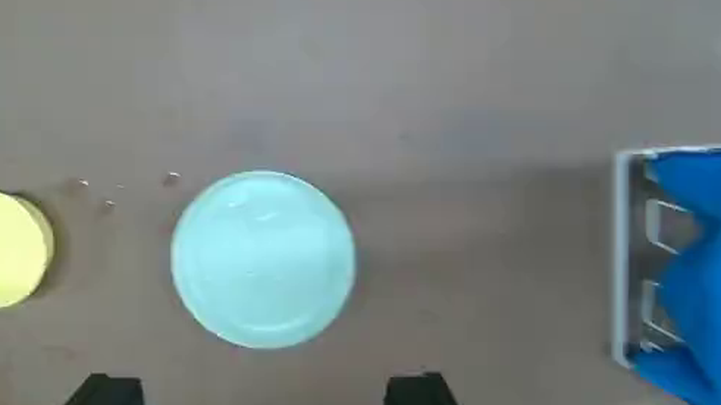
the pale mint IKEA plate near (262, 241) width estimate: 186 mm.
